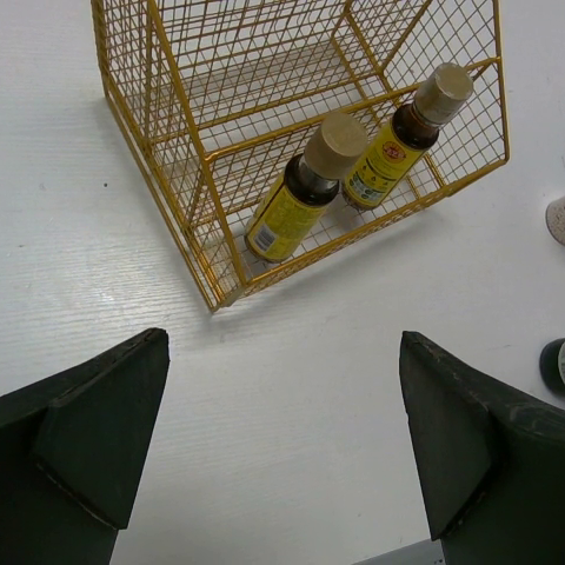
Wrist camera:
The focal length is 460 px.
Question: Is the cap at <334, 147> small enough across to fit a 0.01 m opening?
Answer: Nope.

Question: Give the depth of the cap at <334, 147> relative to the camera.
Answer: The depth is 24 cm.

